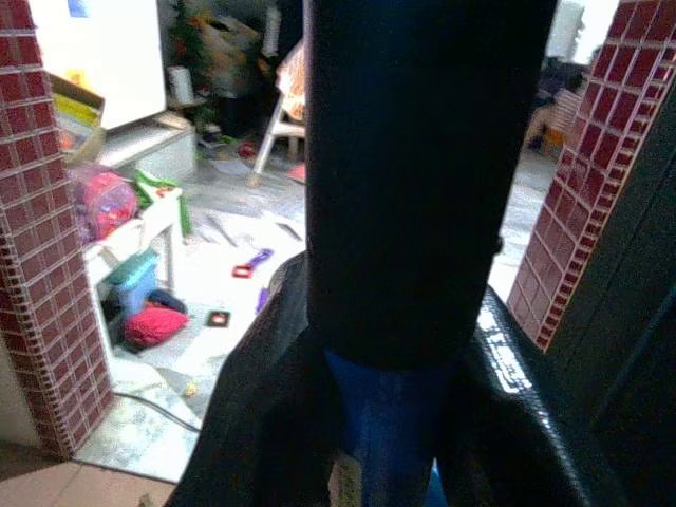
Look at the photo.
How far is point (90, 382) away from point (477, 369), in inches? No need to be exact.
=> 47 in
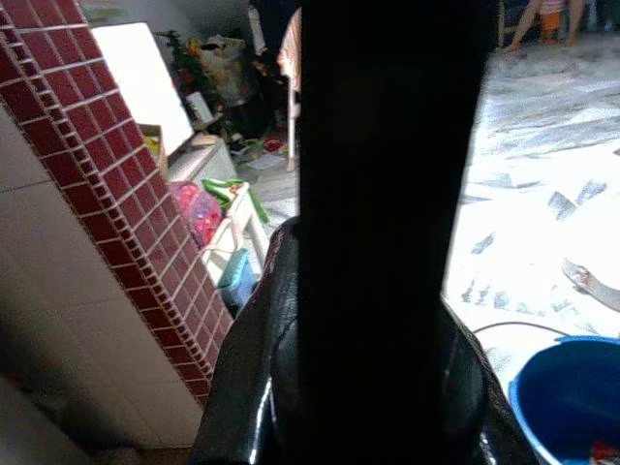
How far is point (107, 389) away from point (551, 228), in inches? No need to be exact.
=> 55 in
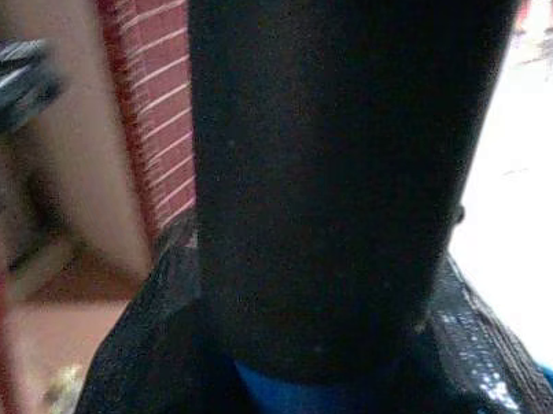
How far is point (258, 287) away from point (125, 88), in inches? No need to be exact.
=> 38 in
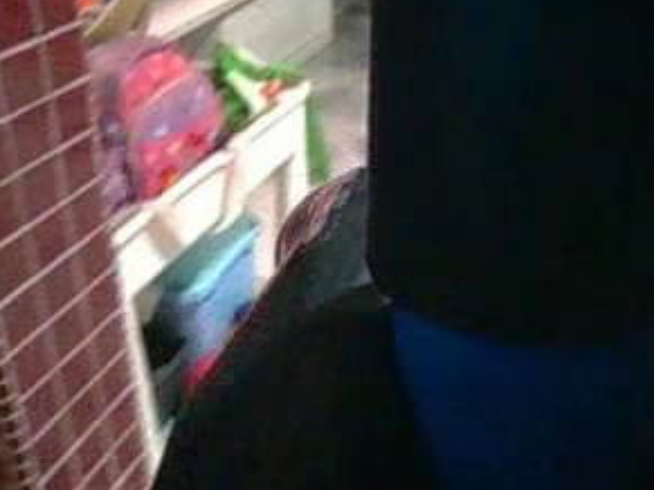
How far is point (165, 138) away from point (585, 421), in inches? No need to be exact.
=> 41 in
